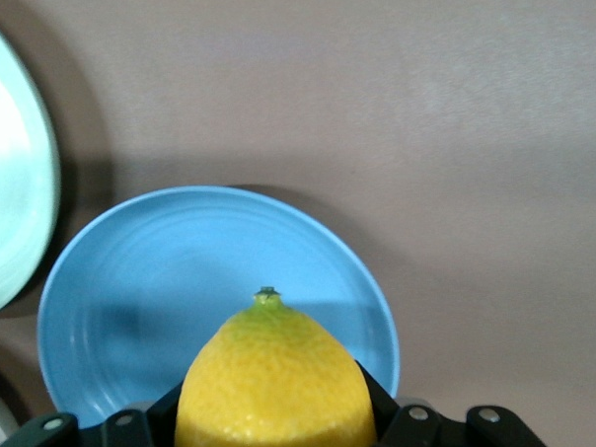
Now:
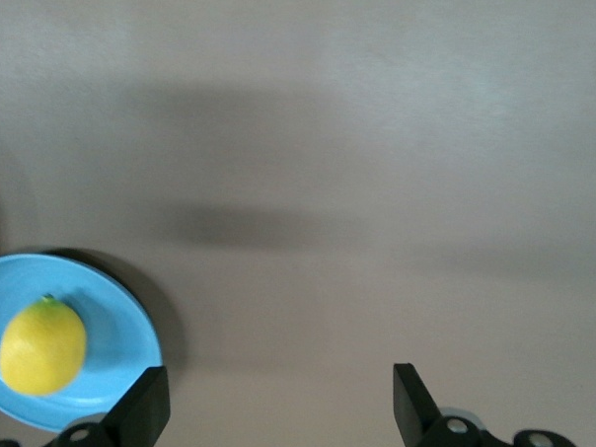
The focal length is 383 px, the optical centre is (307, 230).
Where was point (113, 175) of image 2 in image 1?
[307, 40]
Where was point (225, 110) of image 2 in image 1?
out of view
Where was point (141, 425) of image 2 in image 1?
on the gripper
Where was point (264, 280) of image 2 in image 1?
[561, 209]
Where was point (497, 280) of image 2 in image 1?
out of view
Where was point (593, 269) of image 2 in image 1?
out of view
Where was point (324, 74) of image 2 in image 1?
out of view
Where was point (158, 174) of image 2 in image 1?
[385, 28]
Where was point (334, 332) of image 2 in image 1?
out of view
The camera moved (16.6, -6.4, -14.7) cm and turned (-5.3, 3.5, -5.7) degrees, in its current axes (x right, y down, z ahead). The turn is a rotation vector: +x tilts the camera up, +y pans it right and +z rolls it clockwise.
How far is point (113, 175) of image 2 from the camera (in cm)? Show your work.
Same point in image 1: (307, 40)
Lens distortion: small
With the camera's turn undone = (307, 40) rotated by (5.3, -3.5, 5.7) degrees = (305, -7)
Disparity in x = 305 - 113 = 192 px
Pixels from centre = 305 - 307 = -2 px
Depth = (focal length × move right - pixels from centre × move ahead) / disparity = (383 × 16.6 - (-2) × (-14.7)) / 192 = (6357.8 - 29.4) / 192 = 6328.4 / 192 = 33.0 cm
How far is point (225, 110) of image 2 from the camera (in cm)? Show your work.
Same point in image 1: out of view, so can't triangulate
Estimated depth ≈ 30.8 cm
